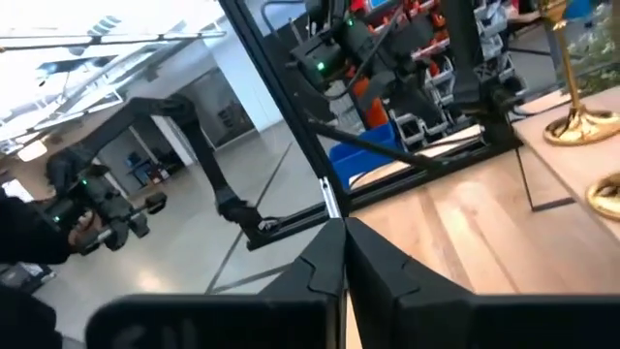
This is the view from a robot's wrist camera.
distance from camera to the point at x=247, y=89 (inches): 210
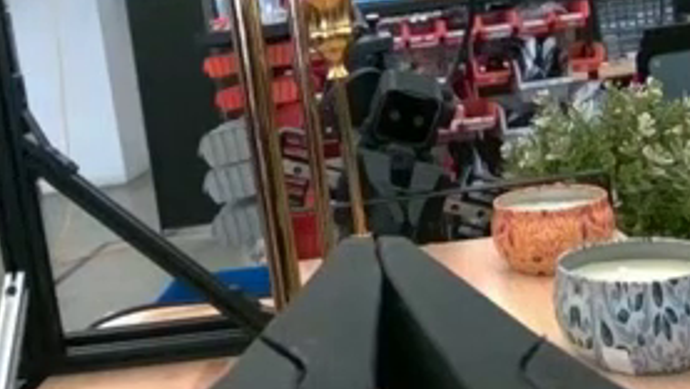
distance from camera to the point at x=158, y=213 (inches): 192
